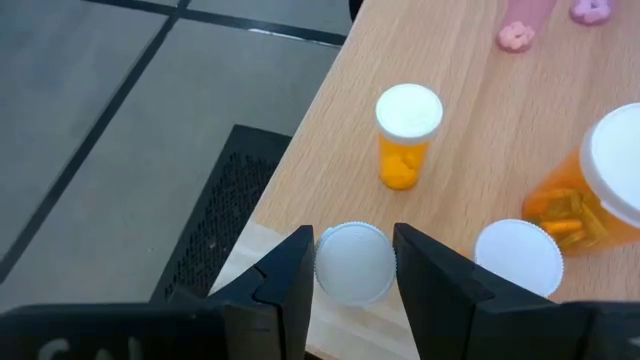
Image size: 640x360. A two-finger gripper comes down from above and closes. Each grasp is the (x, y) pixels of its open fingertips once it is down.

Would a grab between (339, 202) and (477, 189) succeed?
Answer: No

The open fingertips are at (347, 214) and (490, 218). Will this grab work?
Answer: No

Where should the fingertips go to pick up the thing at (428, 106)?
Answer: [[353, 140], [456, 153]]

